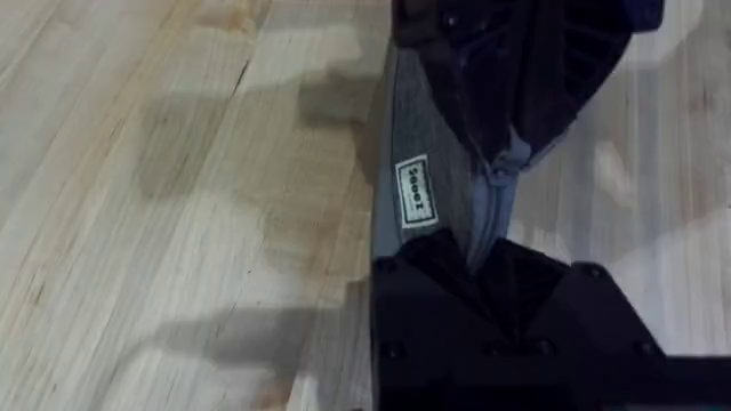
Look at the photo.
Q1. Estimate the actual length of the small tag. (in cm)
A1. 3.3

Q2. Estimate the camera's range to the small tag. (in cm)
A2. 20.2

